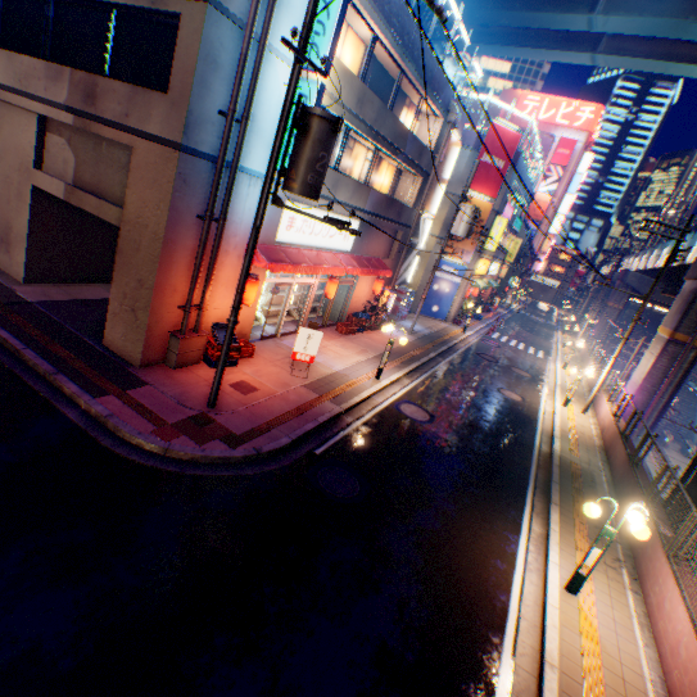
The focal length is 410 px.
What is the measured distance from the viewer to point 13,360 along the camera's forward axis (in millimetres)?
9898

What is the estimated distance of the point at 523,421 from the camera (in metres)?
17.6

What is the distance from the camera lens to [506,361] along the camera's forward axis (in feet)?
89.0

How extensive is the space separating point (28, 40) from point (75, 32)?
2.39 metres

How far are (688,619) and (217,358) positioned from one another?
38.9 feet

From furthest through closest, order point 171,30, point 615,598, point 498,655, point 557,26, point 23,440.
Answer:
1. point 557,26
2. point 171,30
3. point 615,598
4. point 23,440
5. point 498,655

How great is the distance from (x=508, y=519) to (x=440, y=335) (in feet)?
56.6

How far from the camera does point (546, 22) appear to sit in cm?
3078

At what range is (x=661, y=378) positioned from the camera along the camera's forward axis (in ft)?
73.1

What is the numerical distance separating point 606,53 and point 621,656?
41.5m

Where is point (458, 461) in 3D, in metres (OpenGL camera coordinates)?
(3.33, -3.40, -12.55)

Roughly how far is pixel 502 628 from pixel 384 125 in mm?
16751

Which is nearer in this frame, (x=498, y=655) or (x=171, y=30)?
(x=498, y=655)

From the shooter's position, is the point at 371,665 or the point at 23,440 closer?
the point at 371,665

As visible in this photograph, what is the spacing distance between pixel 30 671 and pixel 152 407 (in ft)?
18.1

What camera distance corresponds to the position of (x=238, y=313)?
9656mm

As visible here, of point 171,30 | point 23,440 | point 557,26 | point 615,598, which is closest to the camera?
point 23,440

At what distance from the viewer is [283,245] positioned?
1441cm

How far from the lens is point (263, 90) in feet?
34.7

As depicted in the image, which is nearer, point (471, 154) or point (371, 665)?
point (371, 665)

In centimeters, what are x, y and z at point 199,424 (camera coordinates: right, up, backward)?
(-350, -176, -964)

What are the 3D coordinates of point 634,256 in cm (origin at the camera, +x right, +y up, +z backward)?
(3568, 1160, -5151)

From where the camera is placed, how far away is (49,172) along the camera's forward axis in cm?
1254
